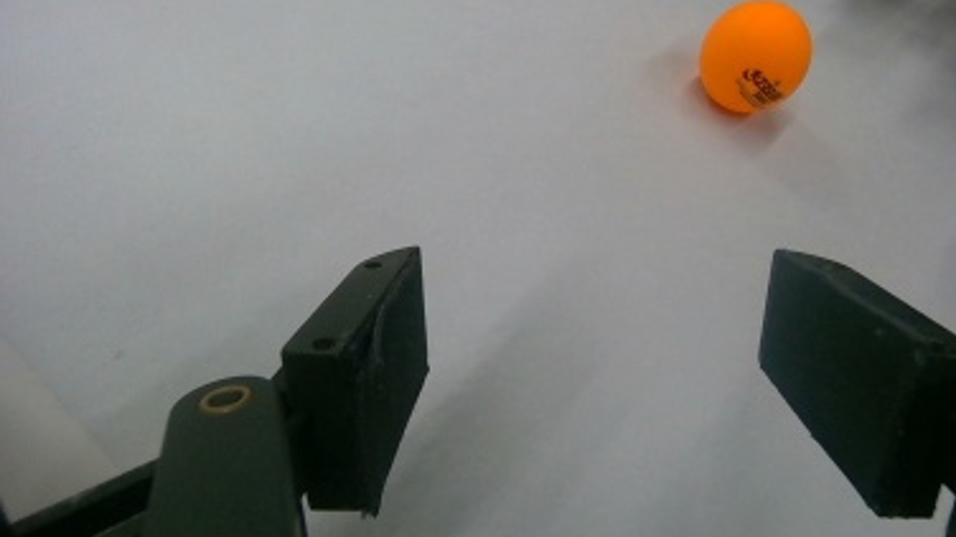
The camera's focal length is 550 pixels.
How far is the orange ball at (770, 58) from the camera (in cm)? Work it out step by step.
Actual span ~ 3.9 cm
Opposite edges: (700, 58), (812, 58)
Span in the image = 812 - 700 = 112 px
Distance = focal length * actual span / span in the image = 550 * 3.9 / 112 = 19.2 cm
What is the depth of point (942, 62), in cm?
28.3
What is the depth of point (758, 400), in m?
0.159
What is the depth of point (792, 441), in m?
0.155
